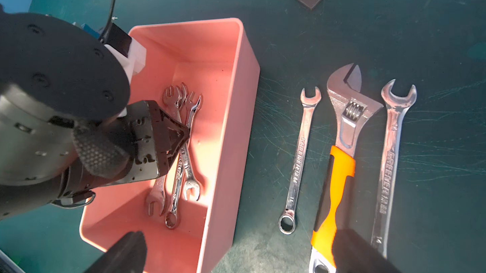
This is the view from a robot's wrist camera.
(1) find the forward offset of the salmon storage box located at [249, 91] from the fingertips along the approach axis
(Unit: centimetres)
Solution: 18.6 centimetres.
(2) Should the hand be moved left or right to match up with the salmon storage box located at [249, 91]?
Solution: Right.
